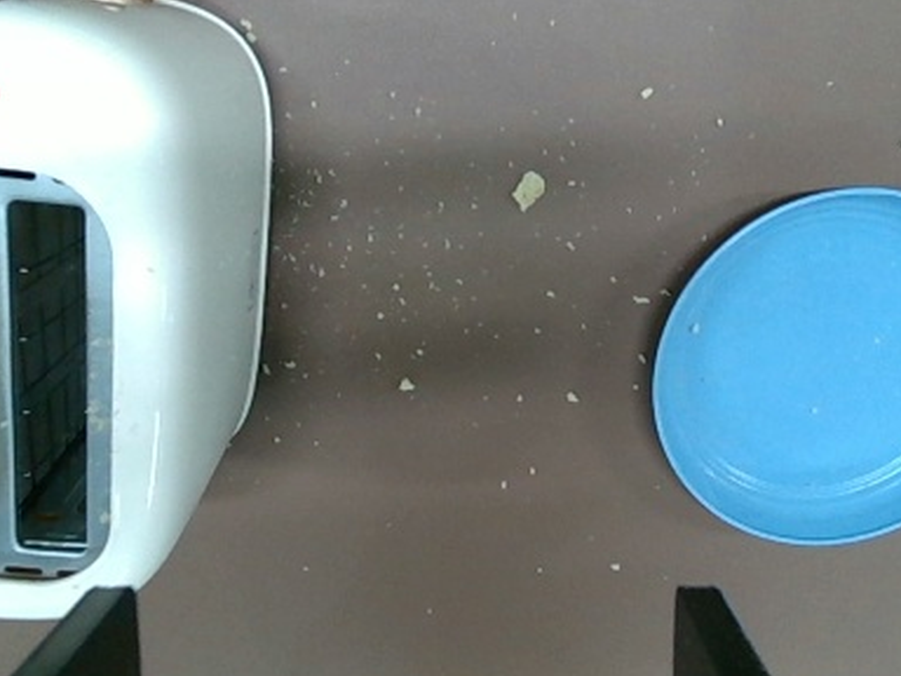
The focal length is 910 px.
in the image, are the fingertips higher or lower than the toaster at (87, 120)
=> lower
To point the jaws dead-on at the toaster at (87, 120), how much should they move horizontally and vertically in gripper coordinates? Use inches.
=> left by 4.3 / up by 3.8
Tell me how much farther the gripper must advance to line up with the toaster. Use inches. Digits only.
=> 5.0
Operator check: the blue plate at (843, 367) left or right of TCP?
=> right
